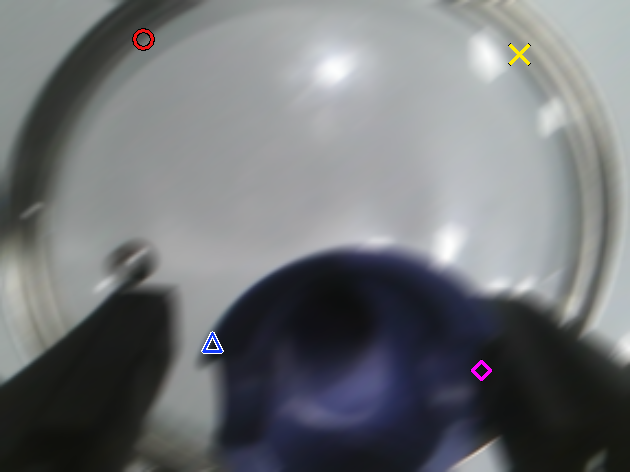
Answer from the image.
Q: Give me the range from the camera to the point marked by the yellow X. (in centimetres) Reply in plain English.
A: About 13.3 cm.
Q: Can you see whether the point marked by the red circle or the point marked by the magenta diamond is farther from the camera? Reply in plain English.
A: My answer is the point marked by the red circle.
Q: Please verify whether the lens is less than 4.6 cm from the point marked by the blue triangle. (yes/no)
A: no
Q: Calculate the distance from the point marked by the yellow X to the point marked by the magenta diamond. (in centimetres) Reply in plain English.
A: Just about 8.5 cm.
